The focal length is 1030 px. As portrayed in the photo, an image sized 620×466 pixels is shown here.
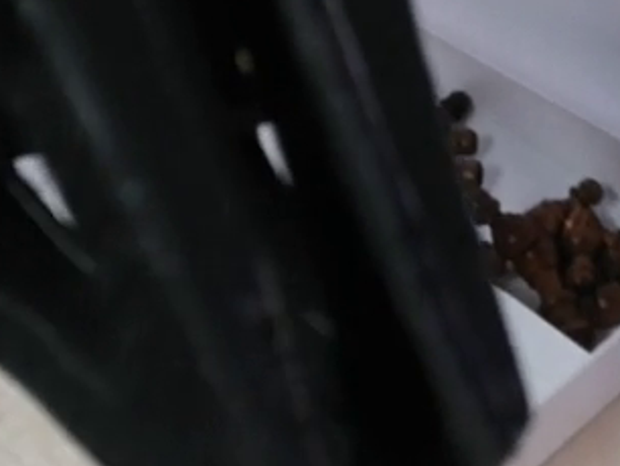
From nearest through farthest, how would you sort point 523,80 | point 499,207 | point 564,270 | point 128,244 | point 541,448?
1. point 128,244
2. point 541,448
3. point 564,270
4. point 499,207
5. point 523,80

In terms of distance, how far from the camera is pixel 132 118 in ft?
0.212

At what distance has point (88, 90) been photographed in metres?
0.065

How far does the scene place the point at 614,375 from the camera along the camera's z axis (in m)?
0.318

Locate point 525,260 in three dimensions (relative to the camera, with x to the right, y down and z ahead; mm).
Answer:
(76, 10, 358)

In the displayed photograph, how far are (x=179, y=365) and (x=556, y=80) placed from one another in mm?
401

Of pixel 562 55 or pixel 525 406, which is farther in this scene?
pixel 562 55

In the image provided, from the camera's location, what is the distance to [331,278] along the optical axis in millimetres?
76

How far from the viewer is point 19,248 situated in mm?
96

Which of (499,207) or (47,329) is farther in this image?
(499,207)

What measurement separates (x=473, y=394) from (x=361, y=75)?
2.4 centimetres

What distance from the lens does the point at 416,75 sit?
7.6cm

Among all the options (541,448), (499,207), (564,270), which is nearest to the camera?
(541,448)

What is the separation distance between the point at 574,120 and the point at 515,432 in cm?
34.7

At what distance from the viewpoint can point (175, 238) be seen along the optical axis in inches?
2.50

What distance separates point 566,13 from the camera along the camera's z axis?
0.461 m

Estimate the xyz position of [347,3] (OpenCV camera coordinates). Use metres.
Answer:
(0.003, -0.017, 0.075)

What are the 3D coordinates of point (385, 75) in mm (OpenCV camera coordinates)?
(5, -11, 74)

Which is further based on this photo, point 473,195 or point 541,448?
point 473,195

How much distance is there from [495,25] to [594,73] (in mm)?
58

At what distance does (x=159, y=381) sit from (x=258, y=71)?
2.5cm

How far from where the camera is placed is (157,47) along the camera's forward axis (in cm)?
6.7
